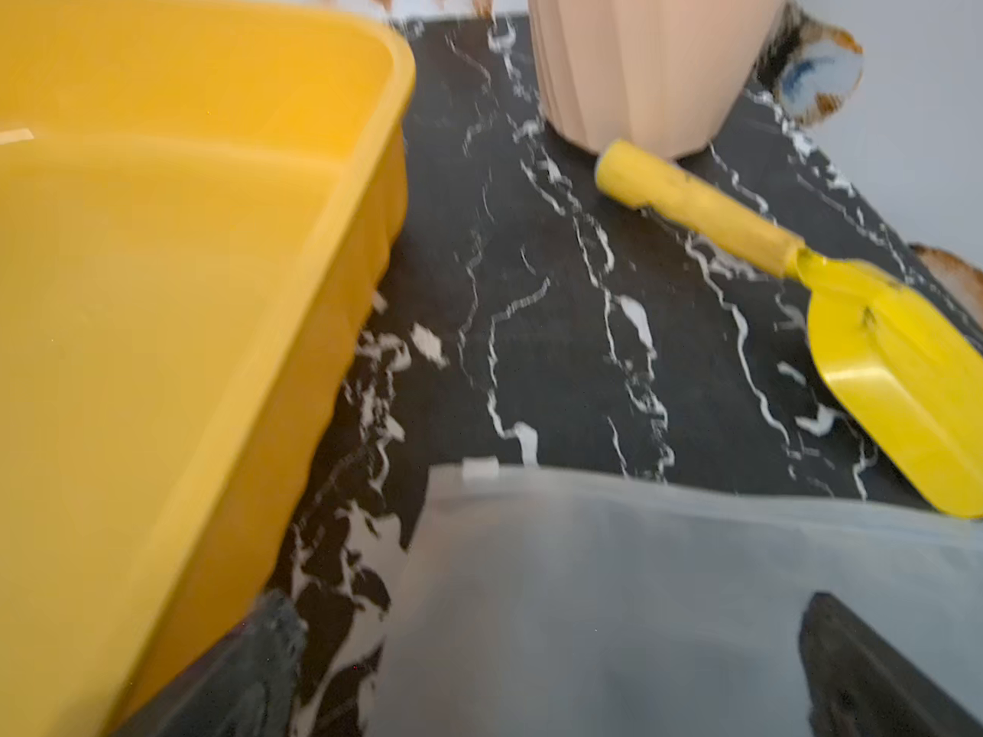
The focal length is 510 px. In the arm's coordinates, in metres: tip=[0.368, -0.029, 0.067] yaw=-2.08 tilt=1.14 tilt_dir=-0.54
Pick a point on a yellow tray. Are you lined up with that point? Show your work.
Yellow tray: pixel (121, 164)
Where the gripper would land if lowered straight down: (543, 662)
Gap right in the picture ≈ -0.199 m
Gap up in the picture ≈ 0.183 m
Picture right, in the arm's axes = (cos(yaw), sin(yaw)) = (cos(-2.08), sin(-2.08)) = (-0.487, -0.873)
Picture up, in the arm's axes = (-sin(yaw), cos(yaw)) = (0.873, -0.487)
Move = gap right · picture right + gap up · picture up = -0.199 · (-0.487, -0.873) + 0.183 · (0.873, -0.487) = (0.257, 0.085) m
Target = tip + move = (0.368, -0.029) + (0.257, 0.085) = (0.625, 0.056) m
Length of the move = √(0.257² + 0.085²) = 0.271 m
Lined up (within 0.02 m)? 0.271 ≥ 0.02, so no
